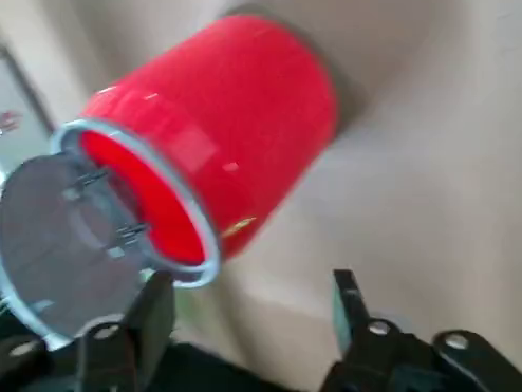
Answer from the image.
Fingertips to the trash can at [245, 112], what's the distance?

Around 16.6 centimetres, I'd say.

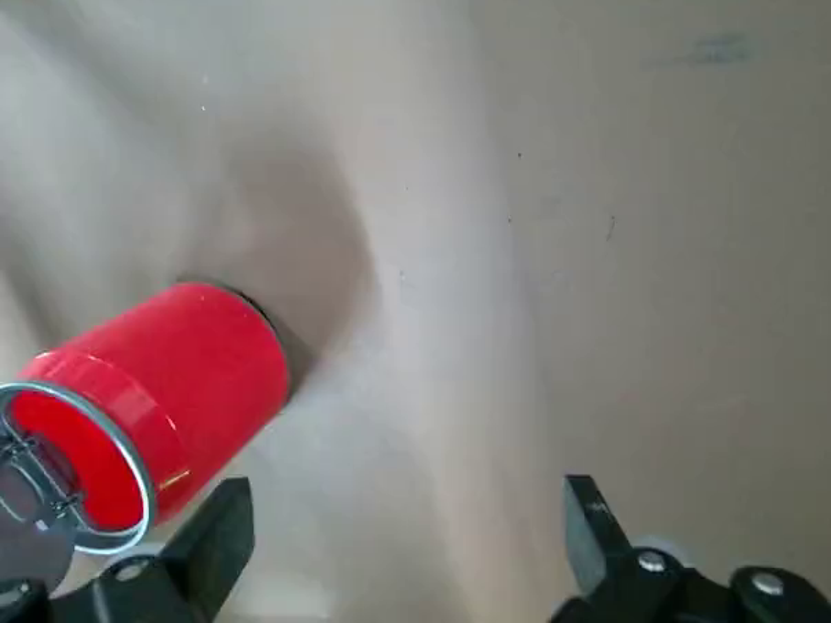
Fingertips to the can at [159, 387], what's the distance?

Around 34.5 centimetres, I'd say.

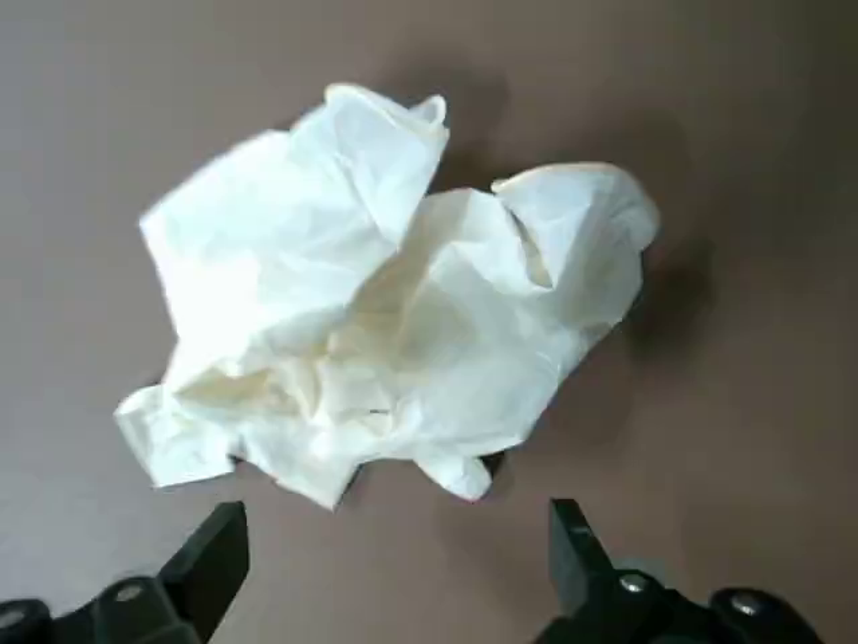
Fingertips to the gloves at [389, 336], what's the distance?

Around 5.5 centimetres, I'd say.

